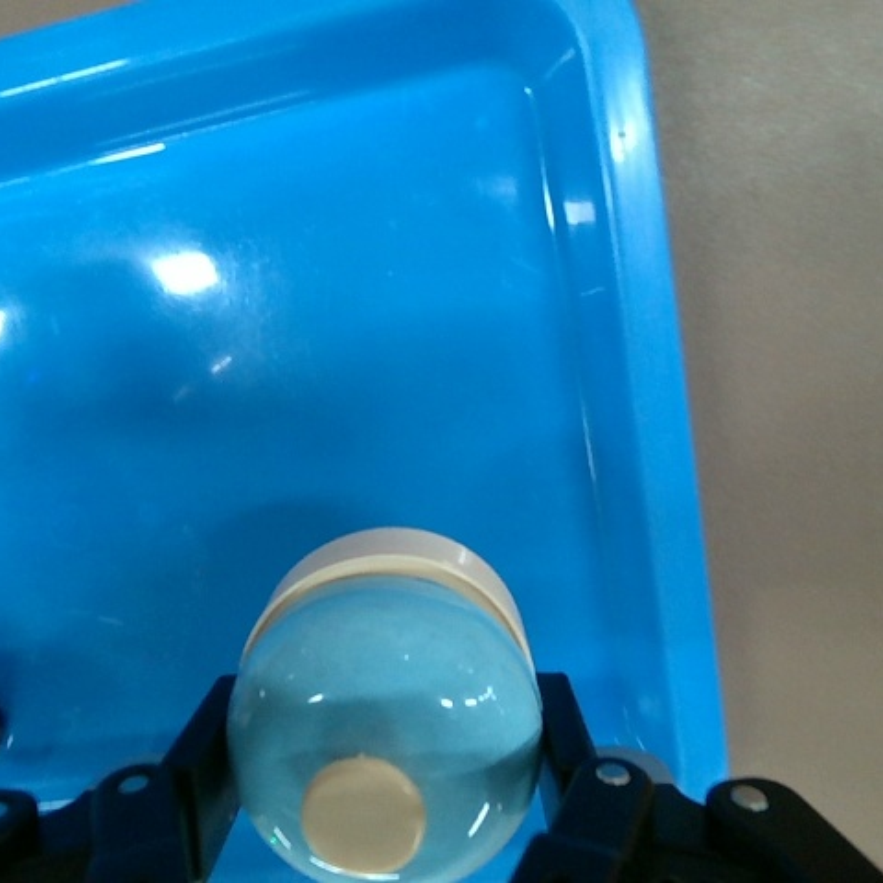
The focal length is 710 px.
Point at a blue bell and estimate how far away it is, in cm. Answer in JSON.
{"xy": [392, 723], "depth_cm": 11.4}
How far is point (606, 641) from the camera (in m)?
0.230
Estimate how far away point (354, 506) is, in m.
0.226
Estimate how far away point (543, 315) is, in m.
0.205
